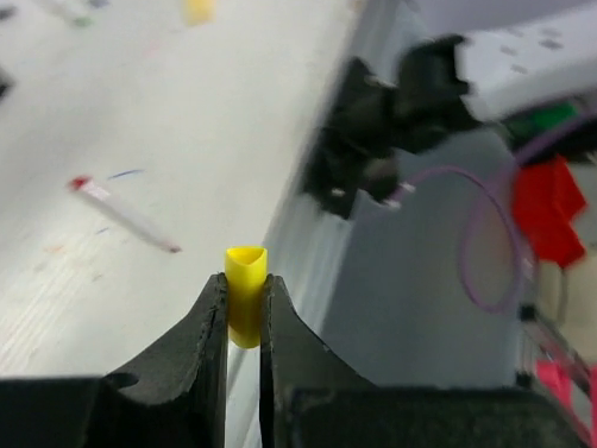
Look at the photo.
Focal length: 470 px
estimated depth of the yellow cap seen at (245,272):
135 millimeters
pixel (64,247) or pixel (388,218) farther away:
Pixel (388,218)
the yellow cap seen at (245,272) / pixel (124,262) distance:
212 millimeters
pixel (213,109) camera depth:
395 millimeters
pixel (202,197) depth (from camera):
374 millimeters
